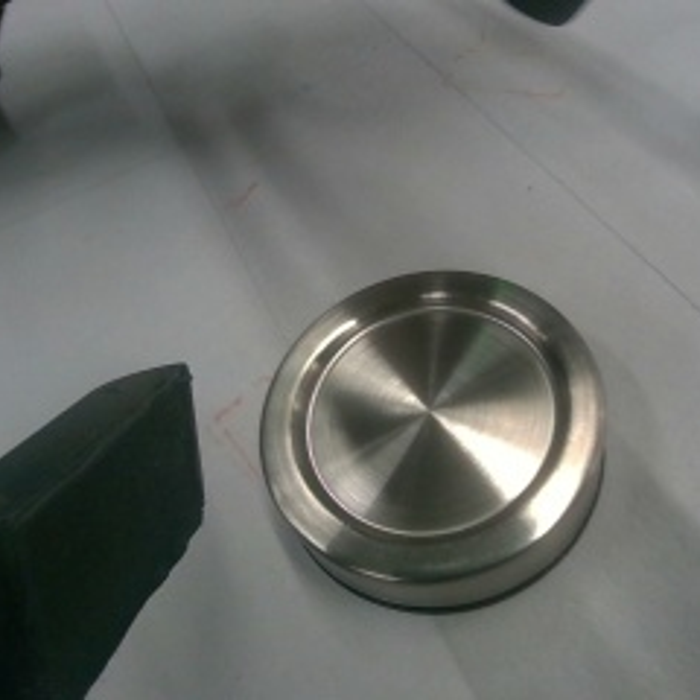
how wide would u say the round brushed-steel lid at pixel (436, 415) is 0.068 m
